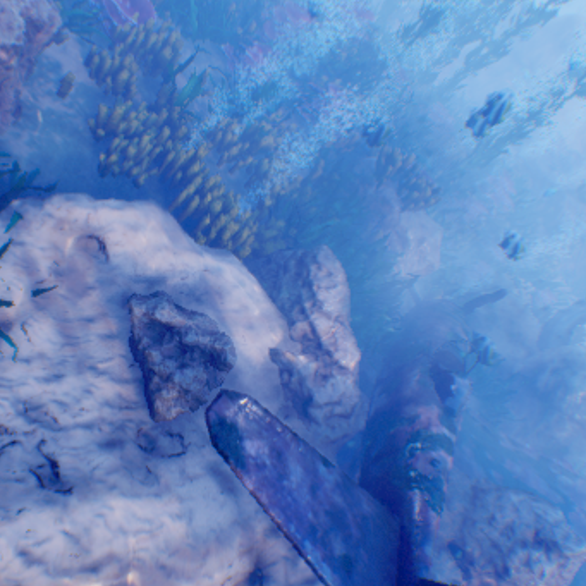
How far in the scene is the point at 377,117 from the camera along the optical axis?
11.2 meters

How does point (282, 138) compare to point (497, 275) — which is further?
point (497, 275)

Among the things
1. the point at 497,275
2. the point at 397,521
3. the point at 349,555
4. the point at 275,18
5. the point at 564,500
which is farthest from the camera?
the point at 497,275

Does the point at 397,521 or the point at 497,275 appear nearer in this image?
the point at 397,521

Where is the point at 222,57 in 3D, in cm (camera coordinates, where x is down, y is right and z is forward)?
(-553, -176, 1320)

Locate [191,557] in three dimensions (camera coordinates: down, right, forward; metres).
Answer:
(2.69, -1.04, 5.34)

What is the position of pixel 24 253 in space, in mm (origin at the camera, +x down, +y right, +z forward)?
(-462, -3137, 6006)

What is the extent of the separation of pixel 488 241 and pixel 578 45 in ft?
48.4

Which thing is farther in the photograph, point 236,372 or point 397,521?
point 236,372

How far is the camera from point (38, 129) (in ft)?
25.7

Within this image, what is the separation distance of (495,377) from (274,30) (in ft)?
34.6

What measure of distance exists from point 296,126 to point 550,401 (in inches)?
351

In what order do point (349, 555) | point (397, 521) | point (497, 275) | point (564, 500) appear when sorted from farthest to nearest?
1. point (497, 275)
2. point (564, 500)
3. point (397, 521)
4. point (349, 555)

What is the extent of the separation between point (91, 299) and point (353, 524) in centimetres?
392

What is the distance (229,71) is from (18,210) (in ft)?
27.0

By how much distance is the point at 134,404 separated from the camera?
19.9 feet

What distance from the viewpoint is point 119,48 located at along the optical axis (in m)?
9.35

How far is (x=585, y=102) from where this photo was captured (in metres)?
29.6

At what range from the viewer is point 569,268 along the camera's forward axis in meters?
22.8

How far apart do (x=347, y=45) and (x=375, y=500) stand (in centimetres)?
1341

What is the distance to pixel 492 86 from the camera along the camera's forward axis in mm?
30274

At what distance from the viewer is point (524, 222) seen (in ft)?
71.0

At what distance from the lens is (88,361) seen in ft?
19.7
